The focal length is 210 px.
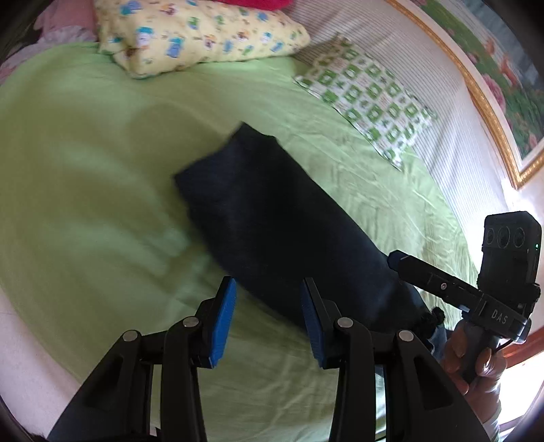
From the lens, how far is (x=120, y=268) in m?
0.12

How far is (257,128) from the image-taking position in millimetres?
265

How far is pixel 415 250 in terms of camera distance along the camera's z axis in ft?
1.23

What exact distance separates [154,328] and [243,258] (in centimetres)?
8.3

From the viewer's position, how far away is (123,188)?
13.8 centimetres

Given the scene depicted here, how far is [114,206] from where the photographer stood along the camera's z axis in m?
0.13

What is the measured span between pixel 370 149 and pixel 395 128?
0.326ft

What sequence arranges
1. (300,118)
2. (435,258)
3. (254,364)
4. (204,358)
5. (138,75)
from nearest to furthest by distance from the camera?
(204,358) < (254,364) < (138,75) < (300,118) < (435,258)

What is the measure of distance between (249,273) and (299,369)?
0.312 ft

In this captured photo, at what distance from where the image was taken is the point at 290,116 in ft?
1.07

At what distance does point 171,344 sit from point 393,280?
0.780 ft

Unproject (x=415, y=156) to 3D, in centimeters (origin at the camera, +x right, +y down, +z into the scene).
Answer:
(44.8, -21.9, 49.1)

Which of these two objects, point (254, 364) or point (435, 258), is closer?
point (254, 364)

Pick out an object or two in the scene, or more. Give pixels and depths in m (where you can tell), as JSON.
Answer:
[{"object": "green bed sheet", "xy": [85, 163]}, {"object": "green-checked pillow", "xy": [370, 99], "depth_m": 0.395}, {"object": "yellow cartoon-print pillow", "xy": [197, 34]}]

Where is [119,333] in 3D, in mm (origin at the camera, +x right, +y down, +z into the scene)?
(-96, 67, 98)

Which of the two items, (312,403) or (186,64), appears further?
(186,64)

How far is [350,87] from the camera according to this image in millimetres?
392

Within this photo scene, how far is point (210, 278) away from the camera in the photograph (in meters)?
0.15
